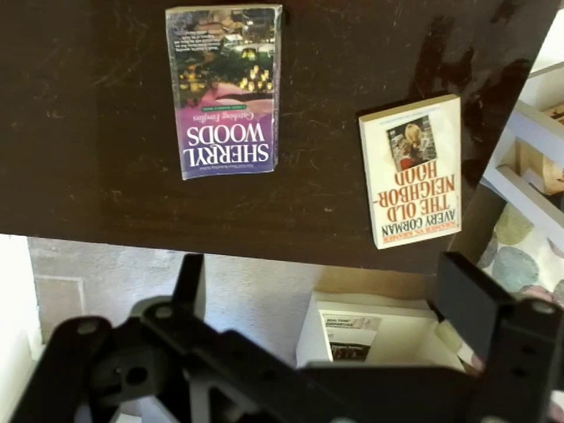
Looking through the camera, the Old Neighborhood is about 514 mm away.
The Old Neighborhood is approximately 111 mm in width.
